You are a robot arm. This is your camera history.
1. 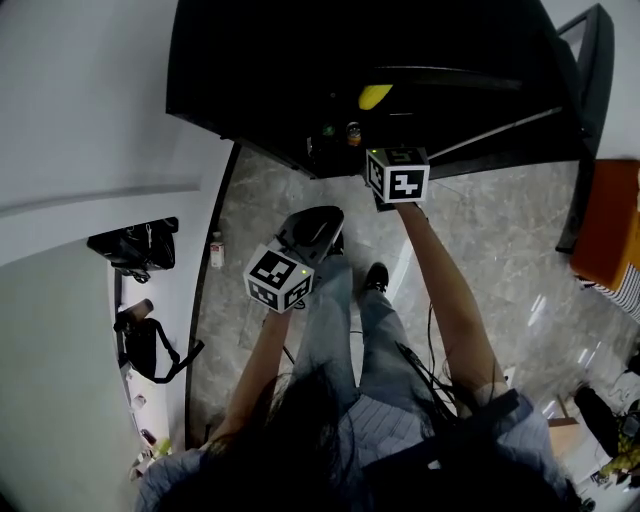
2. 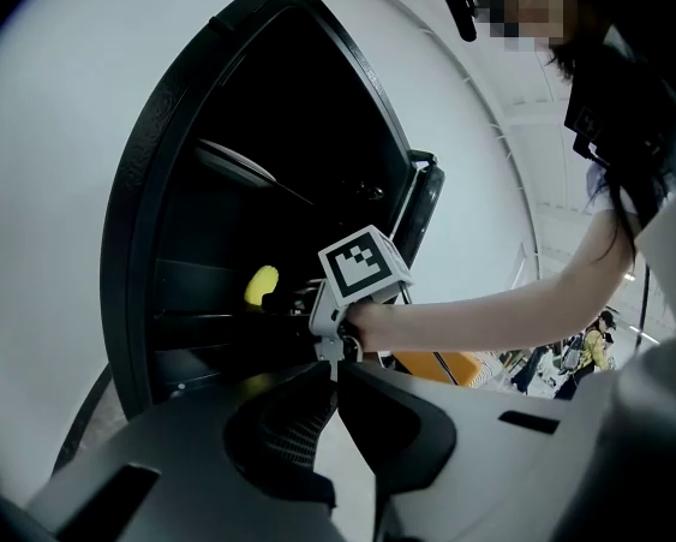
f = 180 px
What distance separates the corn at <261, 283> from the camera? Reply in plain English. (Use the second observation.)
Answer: From the lens, the corn at <261, 283> is about 344 mm away.
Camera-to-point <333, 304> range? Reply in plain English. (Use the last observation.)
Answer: The distance from the camera to point <333, 304> is 175 mm.
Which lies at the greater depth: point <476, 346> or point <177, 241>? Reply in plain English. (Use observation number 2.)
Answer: Of point <476, 346> and point <177, 241>, the one with the larger depth is point <177, 241>.
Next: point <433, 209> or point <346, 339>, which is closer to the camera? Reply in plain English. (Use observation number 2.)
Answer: Between point <433, 209> and point <346, 339>, the one that comes first in depth is point <346, 339>.
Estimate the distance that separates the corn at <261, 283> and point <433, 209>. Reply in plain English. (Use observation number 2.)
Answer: Taking depth into account, the corn at <261, 283> and point <433, 209> are 372 mm apart.
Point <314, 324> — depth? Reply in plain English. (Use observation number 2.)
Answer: Point <314, 324> is at a depth of 181 mm.
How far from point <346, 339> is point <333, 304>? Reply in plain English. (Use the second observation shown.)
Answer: A string stretched from point <333, 304> to point <346, 339> would measure 46 mm.
